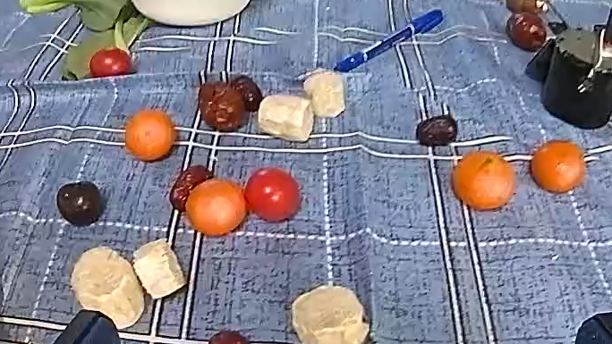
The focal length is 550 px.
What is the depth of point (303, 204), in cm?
31.7
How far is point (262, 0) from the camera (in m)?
0.50
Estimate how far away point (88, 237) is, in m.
0.29
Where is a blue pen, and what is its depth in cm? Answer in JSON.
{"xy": [427, 20], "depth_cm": 47.9}
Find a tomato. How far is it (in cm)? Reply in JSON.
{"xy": [273, 194], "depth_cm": 29.0}
